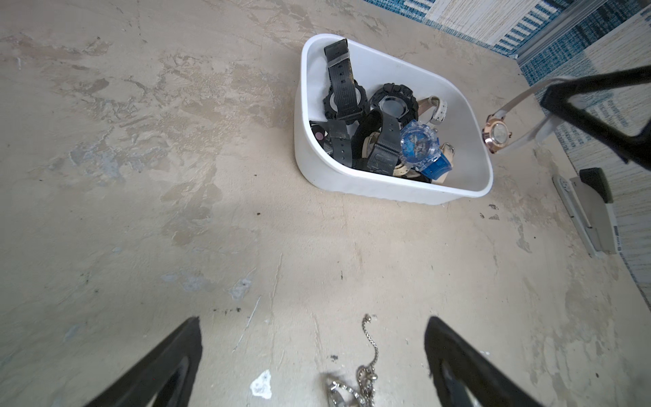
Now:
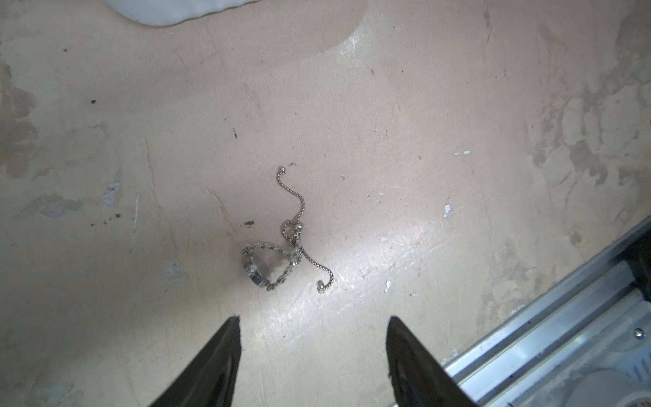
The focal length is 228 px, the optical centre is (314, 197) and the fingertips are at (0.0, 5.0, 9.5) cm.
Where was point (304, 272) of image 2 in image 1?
out of view
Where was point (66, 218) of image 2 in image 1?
[198, 296]
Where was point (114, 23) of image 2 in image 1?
[290, 172]
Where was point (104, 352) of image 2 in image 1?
out of view
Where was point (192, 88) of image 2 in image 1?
[323, 231]
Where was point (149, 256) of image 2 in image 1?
[247, 359]
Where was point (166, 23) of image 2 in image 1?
[322, 188]
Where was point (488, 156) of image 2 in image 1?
[501, 362]
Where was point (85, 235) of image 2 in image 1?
[205, 317]
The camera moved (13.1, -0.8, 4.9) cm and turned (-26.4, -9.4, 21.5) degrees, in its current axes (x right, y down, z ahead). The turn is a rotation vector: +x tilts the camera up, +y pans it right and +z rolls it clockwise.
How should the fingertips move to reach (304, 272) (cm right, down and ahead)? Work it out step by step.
In image 1: out of view, so can't triangulate
Estimated depth ≈ 17.9 cm
Right of the camera ≈ -0.8 cm
Down from the camera ≈ 5.5 cm
Offset = (right, down, depth) - fingertips = (-0.8, 5.5, 17.9) - (0.0, 5.0, 9.5) = (-0.8, 0.5, 8.4) cm
If I closed now, would that point be between the fingertips? no
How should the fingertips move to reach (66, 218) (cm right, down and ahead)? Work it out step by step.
In image 1: (198, 296)
Lens distortion: small
Without the rotation = (198, 296) rotated by (26.4, 9.4, -21.5) degrees = (270, 208)
Disparity in x = 270 - 66 = 204 px
Pixels from centre = 270 - 314 = -44 px
Depth = (focal length * move right - pixels from centre * move ahead) / disparity = (228 * 13.1 - (-44) * 4.9) / 204 = (2986.8 - (-215.6)) / 204 = 3202.4 / 204 = 15.7 cm
Right of the camera = (x - centre x) * depth / focal length = (66 - 314) * 15.7 / 228 = -17.1 cm
Down from the camera = (y - centre y) * depth / focal length = (218 - 197) * 15.7 / 228 = 1.4 cm
Offset = (right, down, depth) - fingertips = (-17.1, 1.4, 15.7) - (0.0, 5.0, 9.5) = (-17.1, -3.6, 6.2) cm
If I closed now, would that point be between the fingertips? no
